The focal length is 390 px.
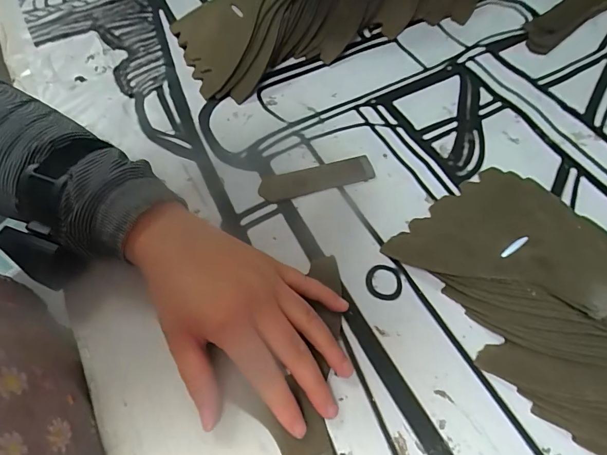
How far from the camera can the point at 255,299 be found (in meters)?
0.253

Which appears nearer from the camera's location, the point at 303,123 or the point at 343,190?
the point at 343,190

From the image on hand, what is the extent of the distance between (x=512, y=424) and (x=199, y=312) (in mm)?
219

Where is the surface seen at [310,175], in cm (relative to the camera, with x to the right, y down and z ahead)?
(0.7, -5.0, 36.9)

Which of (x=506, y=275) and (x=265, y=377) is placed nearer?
(x=265, y=377)

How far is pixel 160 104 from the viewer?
1.446 feet

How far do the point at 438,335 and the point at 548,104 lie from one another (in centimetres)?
28.1

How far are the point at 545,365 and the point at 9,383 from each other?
326 mm

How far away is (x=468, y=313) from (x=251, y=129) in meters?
0.278

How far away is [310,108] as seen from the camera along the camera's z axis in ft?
1.394

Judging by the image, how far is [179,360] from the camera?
0.847 feet

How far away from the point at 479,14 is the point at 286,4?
24.6cm

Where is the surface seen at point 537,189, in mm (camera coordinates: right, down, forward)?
(212, -34, 350)

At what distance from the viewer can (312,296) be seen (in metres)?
0.288

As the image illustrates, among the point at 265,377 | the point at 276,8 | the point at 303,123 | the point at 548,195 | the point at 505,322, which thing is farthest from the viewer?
the point at 276,8

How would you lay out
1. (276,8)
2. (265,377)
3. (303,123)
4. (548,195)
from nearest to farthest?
(265,377) → (548,195) → (303,123) → (276,8)

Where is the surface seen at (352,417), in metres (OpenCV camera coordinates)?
(0.033, 0.127, 0.259)

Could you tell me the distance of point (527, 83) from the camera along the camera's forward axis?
1.373 feet

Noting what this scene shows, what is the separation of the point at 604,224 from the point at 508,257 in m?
0.116

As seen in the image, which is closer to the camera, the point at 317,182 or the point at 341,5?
the point at 317,182

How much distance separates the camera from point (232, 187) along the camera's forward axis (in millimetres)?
367

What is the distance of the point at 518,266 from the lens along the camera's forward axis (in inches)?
10.94

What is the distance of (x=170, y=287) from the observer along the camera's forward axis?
0.871 ft
